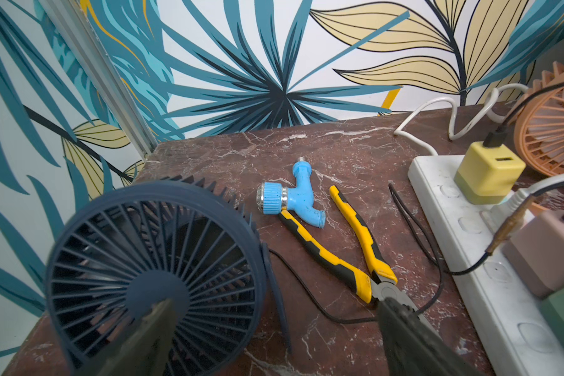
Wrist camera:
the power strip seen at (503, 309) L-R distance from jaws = 16.8 centimetres to the right
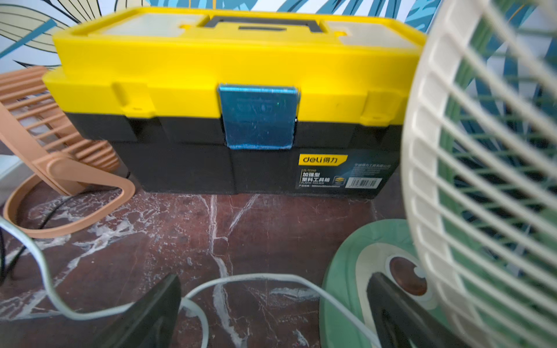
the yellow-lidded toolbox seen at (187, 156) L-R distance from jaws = 9.6 centimetres to the left
